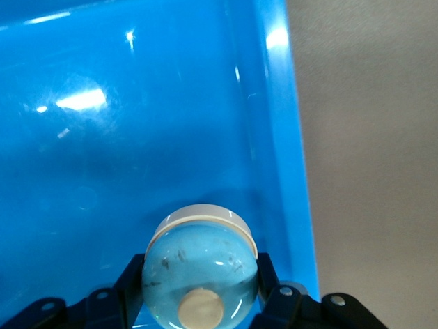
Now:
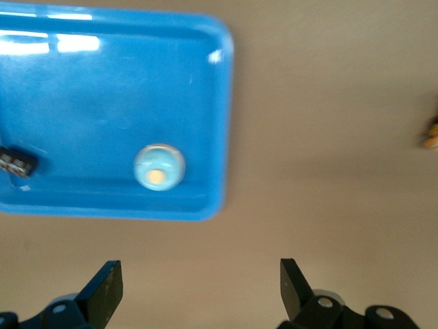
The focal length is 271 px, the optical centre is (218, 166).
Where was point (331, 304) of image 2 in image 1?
on the gripper
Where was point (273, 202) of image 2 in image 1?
[415, 287]
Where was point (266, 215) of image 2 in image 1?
[404, 313]
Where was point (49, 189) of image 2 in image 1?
out of view
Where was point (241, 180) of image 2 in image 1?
[341, 257]
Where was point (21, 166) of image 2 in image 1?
out of view
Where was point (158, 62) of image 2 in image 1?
[120, 60]
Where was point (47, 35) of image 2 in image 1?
out of view
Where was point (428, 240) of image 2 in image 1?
out of view
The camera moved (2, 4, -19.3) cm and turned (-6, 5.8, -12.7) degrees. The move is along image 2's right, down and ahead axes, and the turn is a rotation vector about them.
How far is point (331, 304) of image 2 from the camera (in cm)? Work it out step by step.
Same point in image 1: it moves with the camera, so can't triangulate
Depth by eye ≈ 10.2 cm
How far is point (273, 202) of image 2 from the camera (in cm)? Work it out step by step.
Same point in image 1: (415, 287)
Lens distortion: small
Without the rotation = (415, 287) rotated by (6, -5.8, 12.7) degrees = (344, 282)
Shift in y = 282 - 202 = 80 px
Pixels from centre = 282 - 166 = 116 px
Depth = (focal length × move down - pixels from centre × move ahead) / shift = (271 × 4 - 116 × (-19.3)) / 80 = (1084 - (-2238.8)) / 80 = 3322.8 / 80 = 41.5 cm
